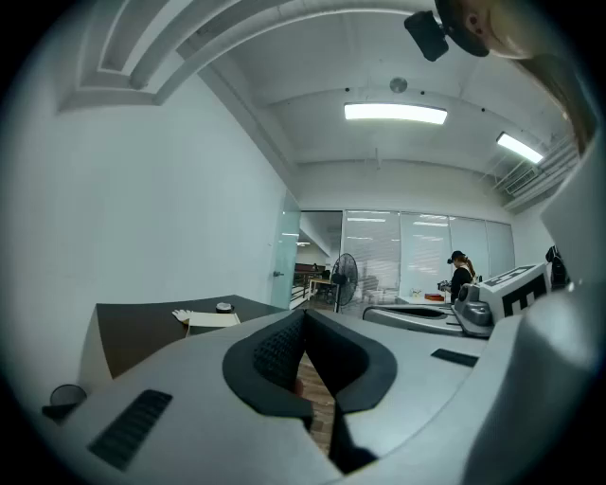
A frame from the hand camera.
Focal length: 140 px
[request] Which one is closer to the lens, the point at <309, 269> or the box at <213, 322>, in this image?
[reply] Should be the box at <213, 322>.
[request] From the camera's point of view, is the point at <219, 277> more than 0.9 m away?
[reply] Yes
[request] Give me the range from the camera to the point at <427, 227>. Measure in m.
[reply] The camera is 2.55 m from the point at <427, 227>.
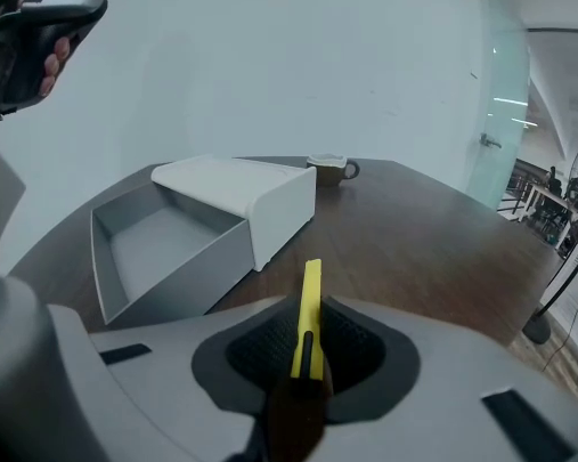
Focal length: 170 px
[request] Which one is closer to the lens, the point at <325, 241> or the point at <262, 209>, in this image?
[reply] Should be the point at <262, 209>.
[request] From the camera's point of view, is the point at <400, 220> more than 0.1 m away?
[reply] Yes
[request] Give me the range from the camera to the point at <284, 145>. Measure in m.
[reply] The camera is 0.73 m from the point at <284, 145>.
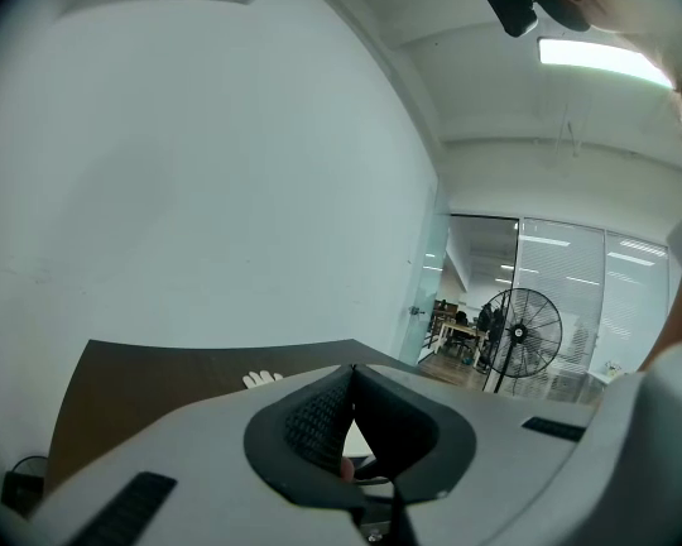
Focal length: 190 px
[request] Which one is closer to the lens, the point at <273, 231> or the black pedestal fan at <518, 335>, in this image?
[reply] Should be the point at <273, 231>.
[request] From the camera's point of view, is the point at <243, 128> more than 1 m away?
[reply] No
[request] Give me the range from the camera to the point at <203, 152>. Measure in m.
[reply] The camera is 0.47 m from the point at <203, 152>.
